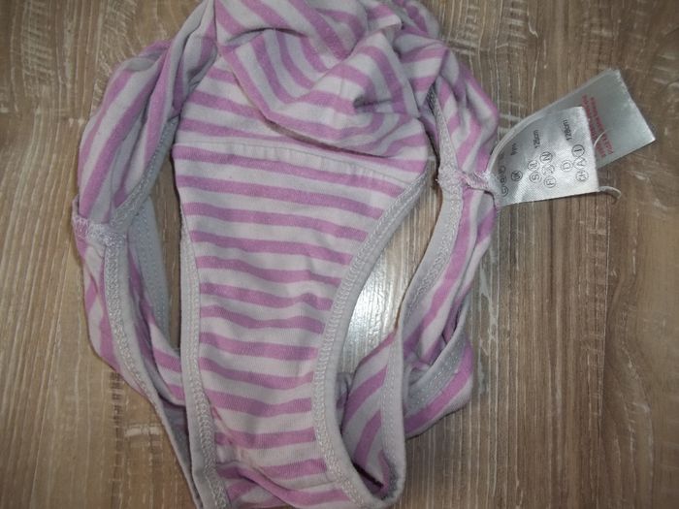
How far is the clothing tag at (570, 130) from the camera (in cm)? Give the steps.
Edge pixels: (496, 204), (643, 116)
Physical size ≈ 7.3 cm
Apparent size = √((643 − 496)² + (204 − 116)²) = 171 px
Focal length ≈ 630 px
Depth = focal length × physical size / apparent size = 630 × 7.3 / 171 = 26.9 cm
